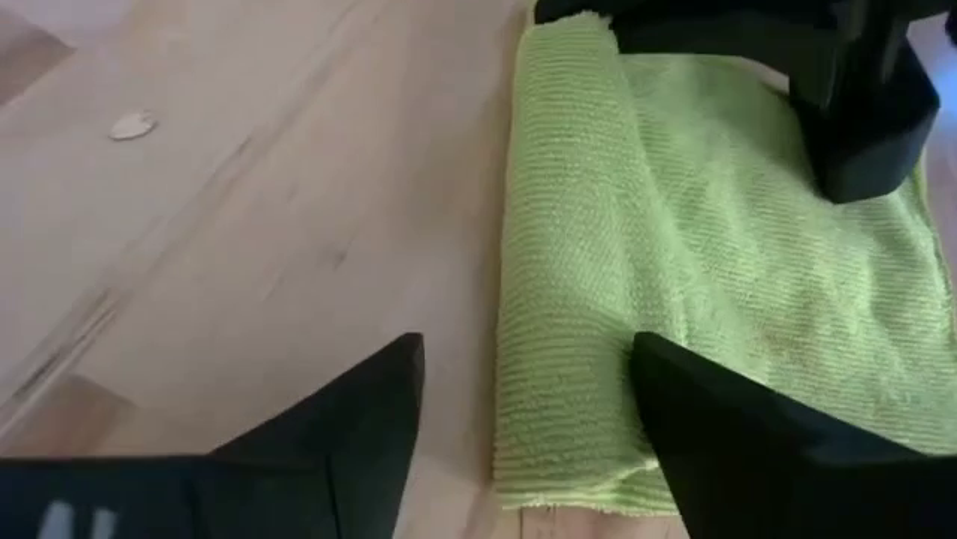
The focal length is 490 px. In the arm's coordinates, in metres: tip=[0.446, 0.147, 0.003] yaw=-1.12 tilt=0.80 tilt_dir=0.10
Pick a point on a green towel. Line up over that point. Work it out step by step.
Green towel: pixel (676, 238)
Going straight down, the gripper lands at: (531, 353)
Error right in the picture ≈ 0.045 m
Error up in the picture ≈ 0.035 m
Picture right, in the arm's axes = (cos(yaw), sin(yaw)) = (cos(-1.12), sin(-1.12)) = (0.436, -0.900)
Picture up, in the arm's axes = (-sin(yaw), cos(yaw)) = (0.900, 0.436)
Move = error right × picture right + error up × picture up = 0.045 × (0.436, -0.900) + 0.035 × (0.900, 0.436) = (0.051, -0.025) m
Goal = tip + move = (0.446, 0.147) + (0.051, -0.025) = (0.497, 0.122) m
Length of the move = √(0.051² + (-0.025)²) = 0.057 m
Lined up before the move (within 0.02 m)? 0.057 ≥ 0.02, so no
